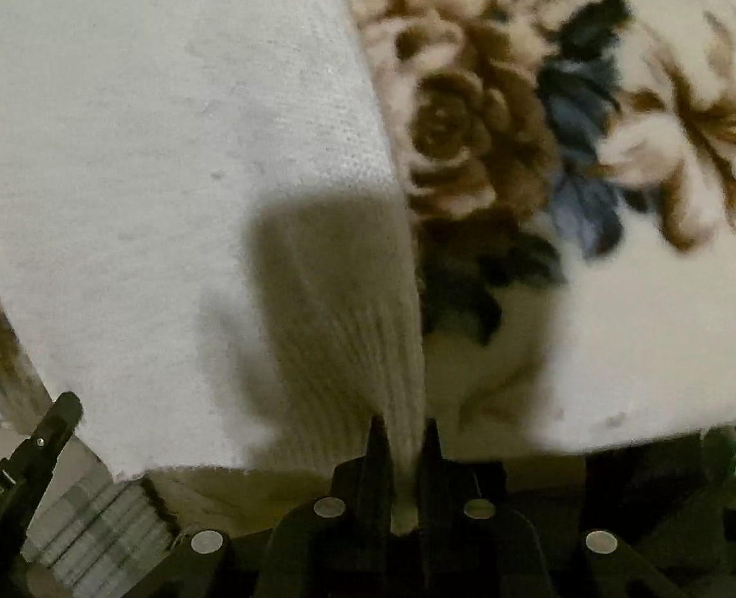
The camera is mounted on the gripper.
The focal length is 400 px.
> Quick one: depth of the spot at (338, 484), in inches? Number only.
3.4
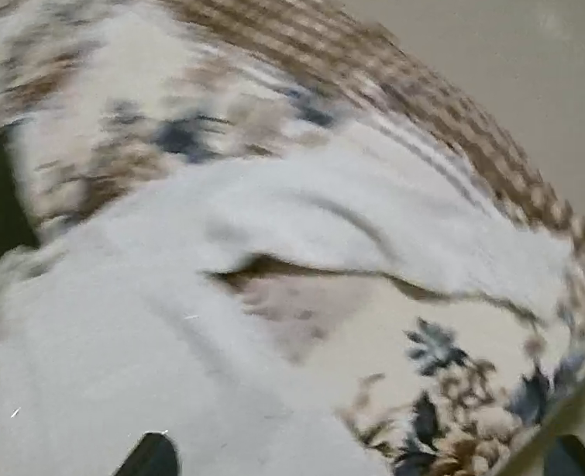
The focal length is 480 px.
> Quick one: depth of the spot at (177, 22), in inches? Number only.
27.2
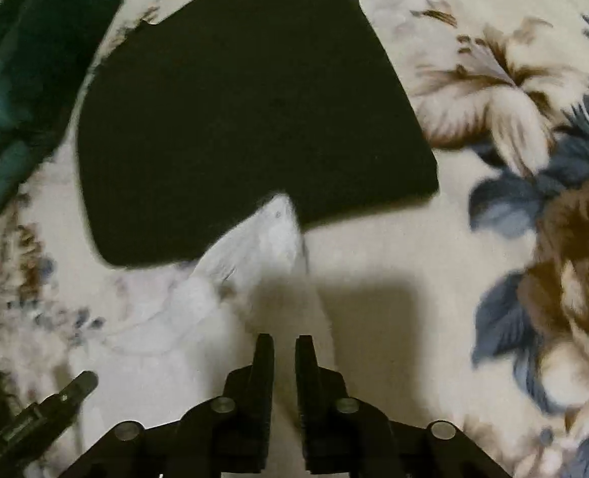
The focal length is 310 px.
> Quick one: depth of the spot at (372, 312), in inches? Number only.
6.7
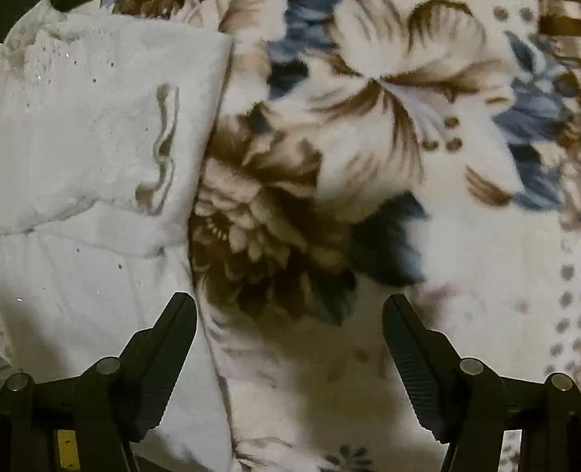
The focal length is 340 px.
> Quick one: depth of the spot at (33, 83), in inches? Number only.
11.4
